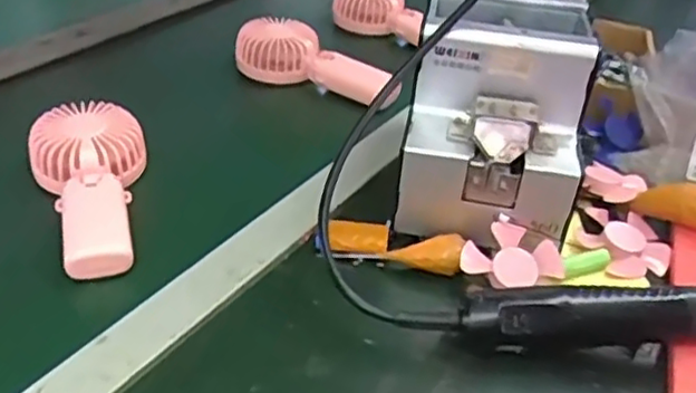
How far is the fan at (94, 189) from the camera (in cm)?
54.9
